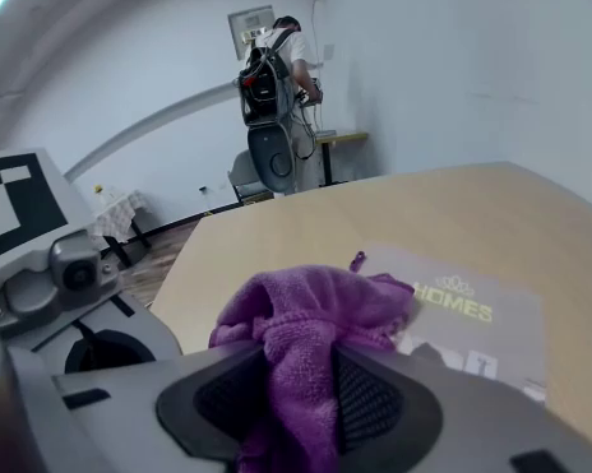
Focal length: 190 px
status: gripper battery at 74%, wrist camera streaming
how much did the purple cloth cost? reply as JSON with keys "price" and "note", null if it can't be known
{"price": null, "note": "can't tell the price from a photo"}
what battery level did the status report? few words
74%
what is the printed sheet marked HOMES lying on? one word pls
Table
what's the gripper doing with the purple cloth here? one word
Grasping
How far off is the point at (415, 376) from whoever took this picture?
1.9 inches from the camera.
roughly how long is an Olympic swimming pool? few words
50 metres
